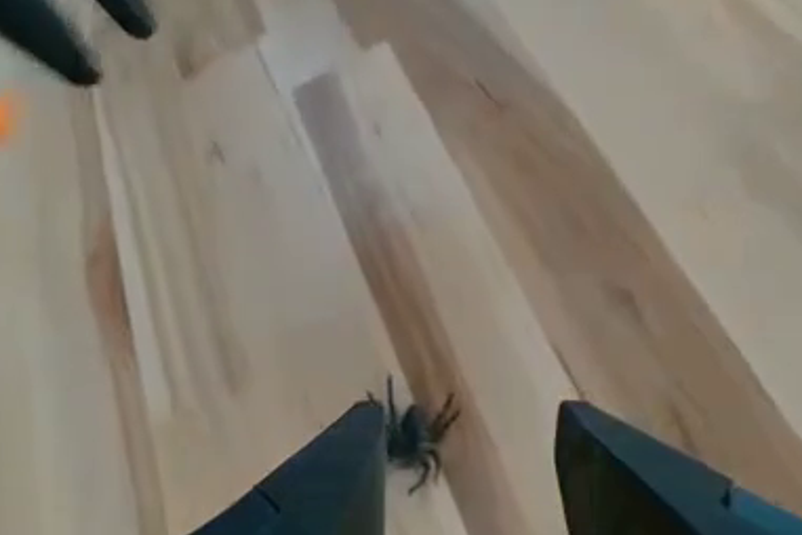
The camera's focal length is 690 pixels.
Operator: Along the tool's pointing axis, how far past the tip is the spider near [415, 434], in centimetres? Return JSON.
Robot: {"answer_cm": 8.3}
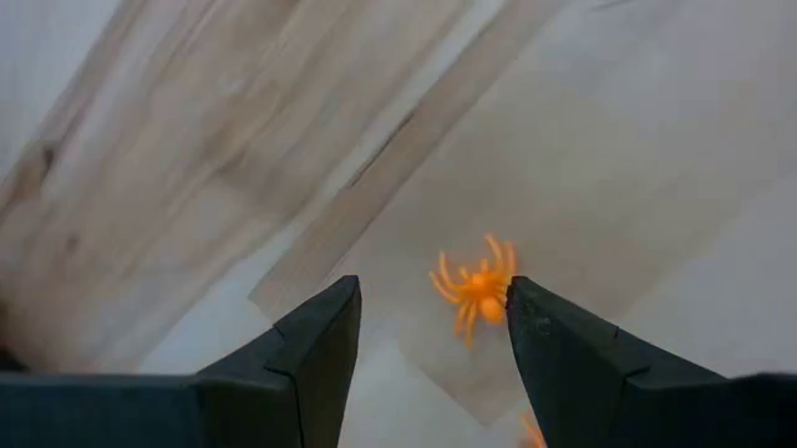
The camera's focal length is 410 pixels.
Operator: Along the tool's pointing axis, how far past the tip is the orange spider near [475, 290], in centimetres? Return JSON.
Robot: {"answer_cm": 1.4}
